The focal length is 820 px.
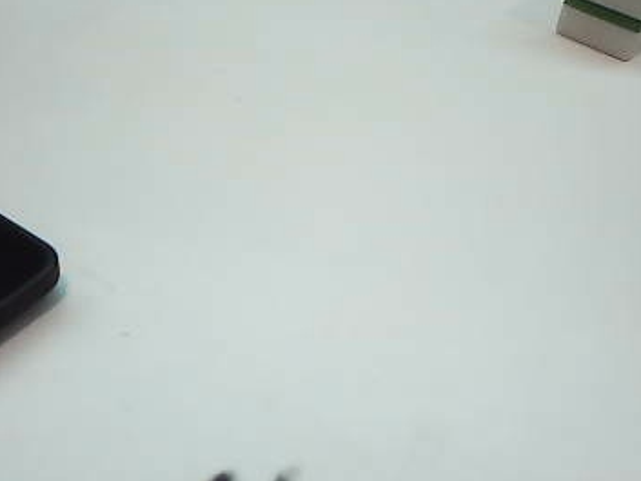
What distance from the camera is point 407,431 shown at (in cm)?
24.6

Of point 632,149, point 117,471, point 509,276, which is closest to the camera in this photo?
point 117,471

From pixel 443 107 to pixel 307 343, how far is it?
0.160 m

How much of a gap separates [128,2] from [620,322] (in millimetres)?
287

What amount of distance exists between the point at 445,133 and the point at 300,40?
98 mm

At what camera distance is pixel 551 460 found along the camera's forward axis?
0.244 metres

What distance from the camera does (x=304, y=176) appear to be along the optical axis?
330 mm

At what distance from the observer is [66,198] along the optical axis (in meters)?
0.305

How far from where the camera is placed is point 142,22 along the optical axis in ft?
1.340

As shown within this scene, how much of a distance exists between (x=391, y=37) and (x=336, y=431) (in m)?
0.246

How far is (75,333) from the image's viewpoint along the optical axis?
259mm

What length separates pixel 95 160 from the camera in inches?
12.73

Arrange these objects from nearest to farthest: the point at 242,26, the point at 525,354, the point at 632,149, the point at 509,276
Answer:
the point at 525,354, the point at 509,276, the point at 632,149, the point at 242,26

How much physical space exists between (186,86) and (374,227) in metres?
0.120

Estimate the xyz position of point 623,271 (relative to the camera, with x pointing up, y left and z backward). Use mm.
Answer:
(-11, -113, -308)

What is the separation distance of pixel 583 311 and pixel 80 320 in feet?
0.556

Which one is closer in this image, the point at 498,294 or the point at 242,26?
the point at 498,294

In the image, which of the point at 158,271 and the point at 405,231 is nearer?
the point at 158,271

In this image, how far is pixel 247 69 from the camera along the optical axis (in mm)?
385

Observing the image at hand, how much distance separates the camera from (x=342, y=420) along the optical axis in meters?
0.246

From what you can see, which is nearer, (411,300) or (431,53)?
(411,300)

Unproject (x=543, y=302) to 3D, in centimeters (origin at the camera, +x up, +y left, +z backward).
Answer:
(-2.2, -7.9, -29.2)

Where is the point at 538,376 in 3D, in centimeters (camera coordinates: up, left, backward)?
(-4.3, -7.0, -26.7)
